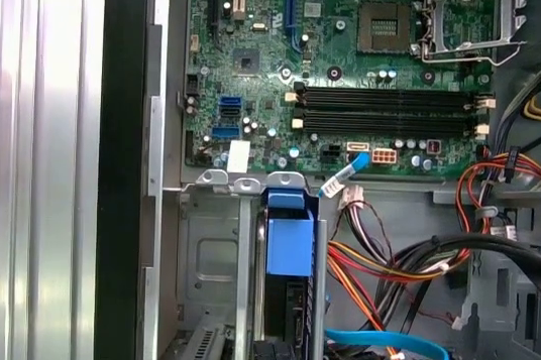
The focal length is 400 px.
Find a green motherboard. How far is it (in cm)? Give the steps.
Location: (321, 35)
Edge pixels: (188, 59), (491, 68)
Apparent span = sqrt((491 - 188)^2 + (68 - 59)^2) = 303 px
Physical span ≈ 24.2 cm
Depth = focal length * physical span / apparent span = 400 * 24.2 / 303 = 31.9 cm
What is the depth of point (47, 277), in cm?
35.3
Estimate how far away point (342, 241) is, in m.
0.332
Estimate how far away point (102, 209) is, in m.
0.172
